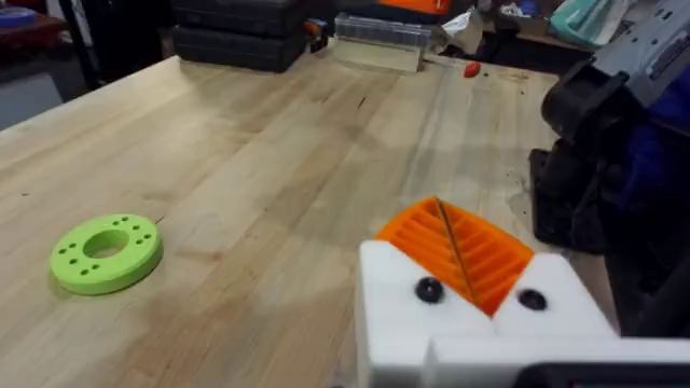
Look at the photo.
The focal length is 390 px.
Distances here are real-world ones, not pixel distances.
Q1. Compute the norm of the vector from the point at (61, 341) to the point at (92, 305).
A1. About 3.4 centimetres

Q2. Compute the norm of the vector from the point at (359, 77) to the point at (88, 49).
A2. About 209.6 centimetres

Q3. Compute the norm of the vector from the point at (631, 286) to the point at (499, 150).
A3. About 26.3 centimetres

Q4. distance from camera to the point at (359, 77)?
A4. About 78.9 centimetres

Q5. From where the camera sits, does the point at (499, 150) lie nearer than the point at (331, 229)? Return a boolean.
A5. False

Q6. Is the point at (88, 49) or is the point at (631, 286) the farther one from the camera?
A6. The point at (88, 49)

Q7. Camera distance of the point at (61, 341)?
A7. About 30.2 centimetres

